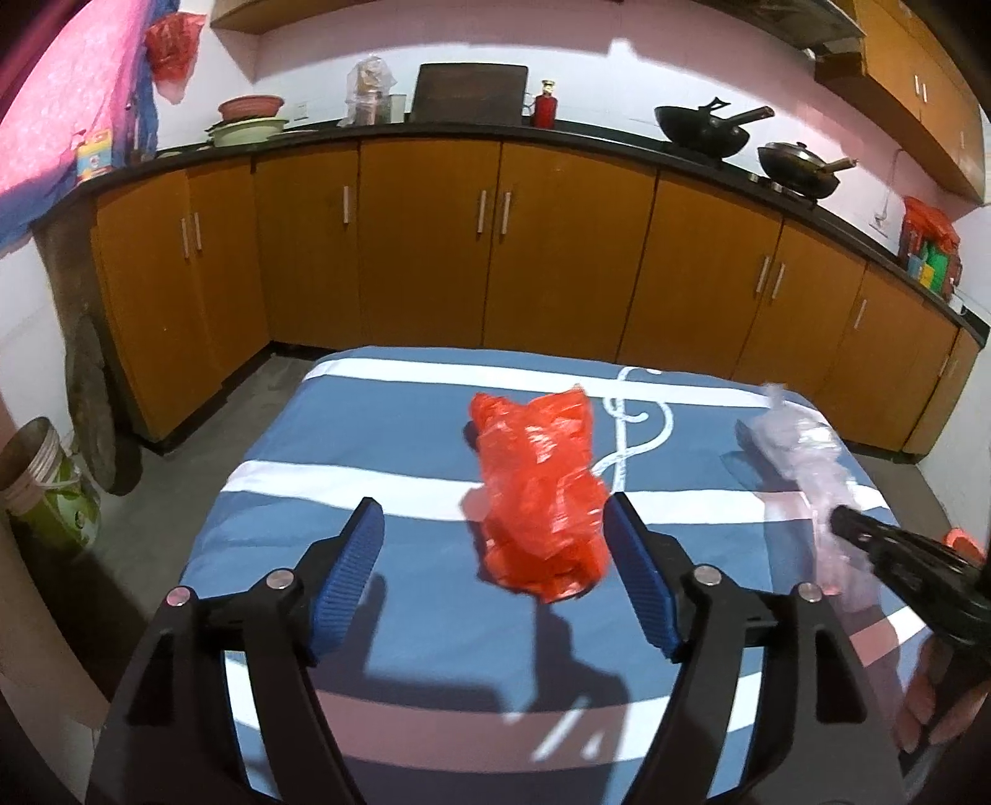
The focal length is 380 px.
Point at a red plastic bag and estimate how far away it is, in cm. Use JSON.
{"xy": [545, 546], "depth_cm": 13.7}
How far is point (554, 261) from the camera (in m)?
0.882
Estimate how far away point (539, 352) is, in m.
1.027
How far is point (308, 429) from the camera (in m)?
0.239
